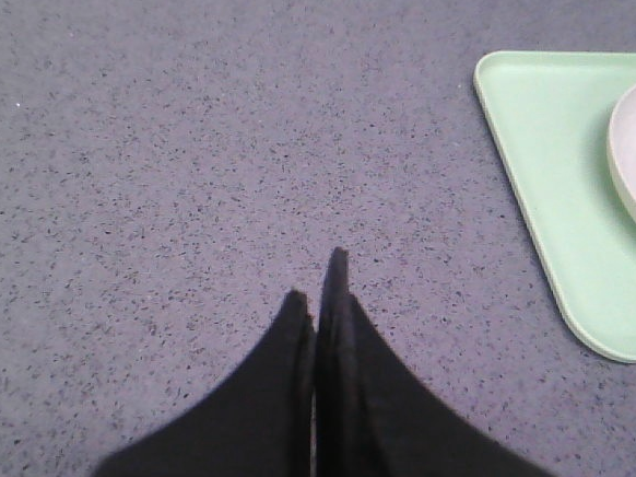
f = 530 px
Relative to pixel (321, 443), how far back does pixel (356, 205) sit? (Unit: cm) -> approx. 25.5 centimeters
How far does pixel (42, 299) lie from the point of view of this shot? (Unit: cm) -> approx. 30.0 centimeters
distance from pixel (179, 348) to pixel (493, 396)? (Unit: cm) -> approx. 16.9 centimeters
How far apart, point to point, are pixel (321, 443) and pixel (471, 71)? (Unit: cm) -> approx. 40.7 centimeters
